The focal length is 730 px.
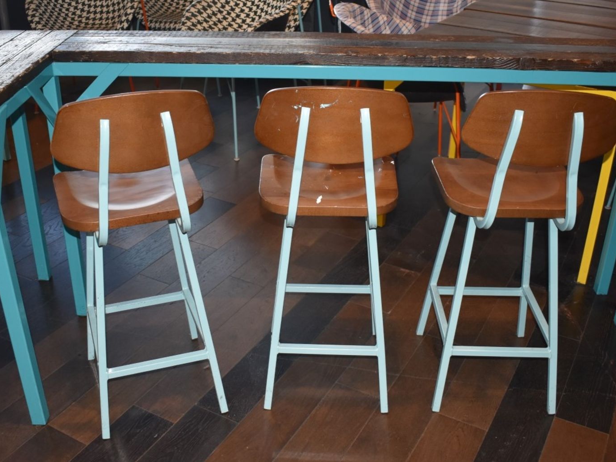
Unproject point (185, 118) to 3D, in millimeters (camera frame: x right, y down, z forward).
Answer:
(-309, -282, 1831)

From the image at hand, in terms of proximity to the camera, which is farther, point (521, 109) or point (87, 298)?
point (87, 298)

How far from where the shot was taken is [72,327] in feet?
8.19

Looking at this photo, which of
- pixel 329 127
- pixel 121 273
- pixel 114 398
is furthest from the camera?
pixel 121 273

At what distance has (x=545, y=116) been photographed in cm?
184

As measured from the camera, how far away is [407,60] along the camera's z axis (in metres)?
2.09

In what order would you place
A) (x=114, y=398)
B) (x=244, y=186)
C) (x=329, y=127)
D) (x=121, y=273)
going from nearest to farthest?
(x=329, y=127), (x=114, y=398), (x=121, y=273), (x=244, y=186)

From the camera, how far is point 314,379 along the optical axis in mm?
2285

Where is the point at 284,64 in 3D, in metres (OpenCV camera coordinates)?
(-0.07, -0.48, 2.10)

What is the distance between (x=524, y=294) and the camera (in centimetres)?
235

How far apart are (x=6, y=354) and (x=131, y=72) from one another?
1.00m

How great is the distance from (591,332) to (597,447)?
57cm

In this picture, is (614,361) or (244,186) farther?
(244,186)

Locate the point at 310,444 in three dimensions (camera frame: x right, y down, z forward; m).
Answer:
(0.01, 0.59, 2.03)

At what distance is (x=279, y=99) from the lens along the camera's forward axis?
180cm

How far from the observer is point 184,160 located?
2282 millimetres

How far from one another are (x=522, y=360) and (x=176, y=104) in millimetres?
1392

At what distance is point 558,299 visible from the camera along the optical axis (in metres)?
2.71

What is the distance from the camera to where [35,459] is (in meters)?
1.95

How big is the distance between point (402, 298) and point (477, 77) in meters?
0.91

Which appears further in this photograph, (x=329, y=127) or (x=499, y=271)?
(x=499, y=271)

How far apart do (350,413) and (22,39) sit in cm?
154

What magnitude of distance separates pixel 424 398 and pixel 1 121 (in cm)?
142
